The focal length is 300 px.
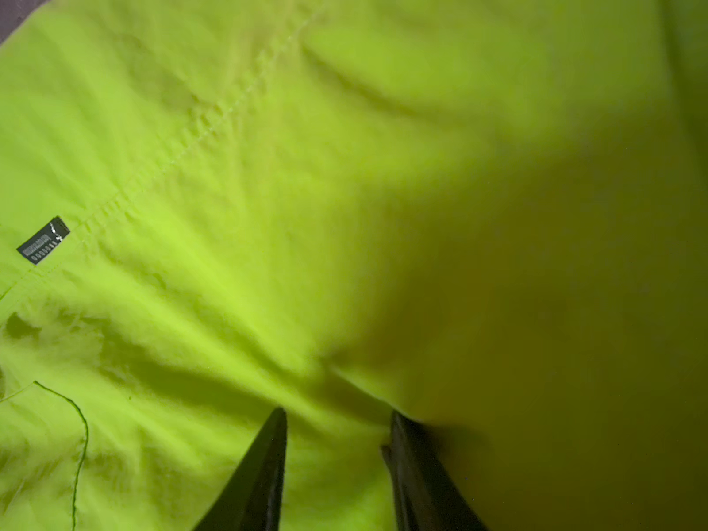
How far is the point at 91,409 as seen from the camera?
13.1cm

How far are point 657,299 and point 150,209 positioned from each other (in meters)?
0.16

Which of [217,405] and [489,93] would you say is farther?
[217,405]

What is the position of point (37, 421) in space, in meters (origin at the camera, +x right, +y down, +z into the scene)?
(-0.163, 0.075, 0.144)

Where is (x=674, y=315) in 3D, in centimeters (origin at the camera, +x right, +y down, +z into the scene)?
(7.6, 1.1, 7.7)

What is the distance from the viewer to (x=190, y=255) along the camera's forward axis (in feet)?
0.36

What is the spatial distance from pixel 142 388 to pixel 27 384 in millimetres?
82

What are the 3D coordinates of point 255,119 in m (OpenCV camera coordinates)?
(-0.033, -0.045, 0.095)

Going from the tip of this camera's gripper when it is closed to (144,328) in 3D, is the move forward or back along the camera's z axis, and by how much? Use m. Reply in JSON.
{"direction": "forward", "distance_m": 0.025}

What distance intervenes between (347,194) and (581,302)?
70 millimetres

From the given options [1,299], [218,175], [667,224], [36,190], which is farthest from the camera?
[1,299]

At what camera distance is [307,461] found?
4.15 inches

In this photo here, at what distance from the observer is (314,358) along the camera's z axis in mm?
103

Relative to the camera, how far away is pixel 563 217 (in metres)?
0.08

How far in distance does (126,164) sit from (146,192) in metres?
0.01

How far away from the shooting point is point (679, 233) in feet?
0.25

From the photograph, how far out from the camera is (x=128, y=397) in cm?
12.3

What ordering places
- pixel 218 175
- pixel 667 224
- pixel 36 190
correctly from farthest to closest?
pixel 36 190 → pixel 218 175 → pixel 667 224

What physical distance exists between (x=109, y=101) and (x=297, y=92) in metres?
0.08

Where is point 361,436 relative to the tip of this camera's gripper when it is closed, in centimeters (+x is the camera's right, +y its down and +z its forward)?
(1.0, 0.5, 0.7)

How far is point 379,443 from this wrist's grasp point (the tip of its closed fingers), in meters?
0.02

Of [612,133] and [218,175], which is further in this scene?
[218,175]

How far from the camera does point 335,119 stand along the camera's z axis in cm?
9.0

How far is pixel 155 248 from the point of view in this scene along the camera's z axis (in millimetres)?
113

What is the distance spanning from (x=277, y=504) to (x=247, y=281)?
64 mm

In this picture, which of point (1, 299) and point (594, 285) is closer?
point (594, 285)

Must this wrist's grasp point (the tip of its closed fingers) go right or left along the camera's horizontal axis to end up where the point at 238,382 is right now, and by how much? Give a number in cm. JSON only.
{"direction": "left", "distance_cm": 3.6}
